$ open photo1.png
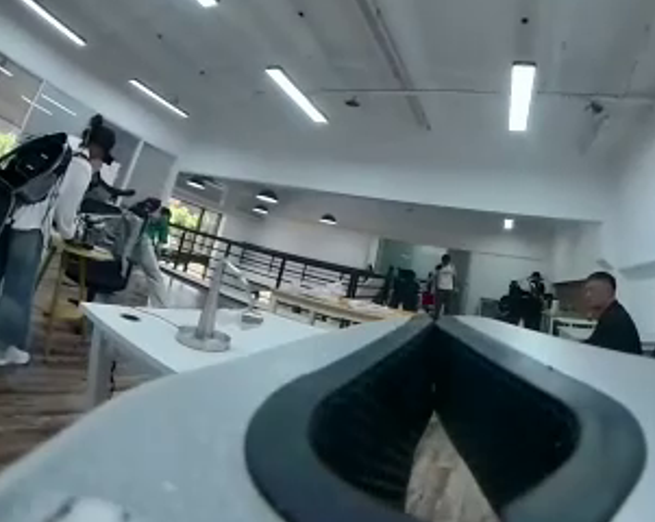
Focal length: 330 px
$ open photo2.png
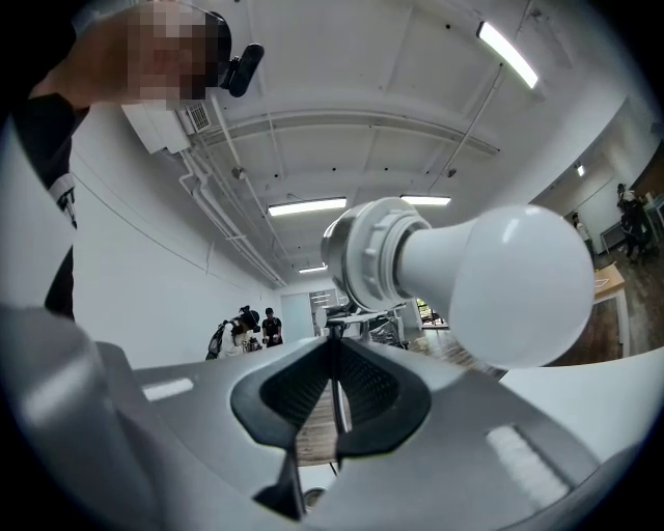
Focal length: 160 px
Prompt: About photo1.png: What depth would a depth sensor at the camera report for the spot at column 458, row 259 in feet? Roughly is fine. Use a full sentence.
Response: The photo places the spot at column 458, row 259 at a depth of 20 ft.

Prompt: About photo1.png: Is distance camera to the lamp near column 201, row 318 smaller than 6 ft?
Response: Yes.

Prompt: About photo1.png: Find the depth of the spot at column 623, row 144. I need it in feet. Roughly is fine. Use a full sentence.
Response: The camera is separated from the spot at column 623, row 144 by 9 ft.

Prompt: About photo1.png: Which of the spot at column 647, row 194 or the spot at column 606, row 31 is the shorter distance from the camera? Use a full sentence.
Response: Of the spot at column 647, row 194 and the spot at column 606, row 31, the lower depth value goes to the spot at column 606, row 31.

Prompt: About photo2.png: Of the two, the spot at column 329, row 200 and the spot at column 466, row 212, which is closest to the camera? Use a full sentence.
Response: Between the spot at column 329, row 200 and the spot at column 466, row 212, the one that comes first in depth is the spot at column 329, row 200.

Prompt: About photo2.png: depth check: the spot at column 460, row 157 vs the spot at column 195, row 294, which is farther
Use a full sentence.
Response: Between the spot at column 460, row 157 and the spot at column 195, row 294, the object deeper in the scene is the spot at column 460, row 157.

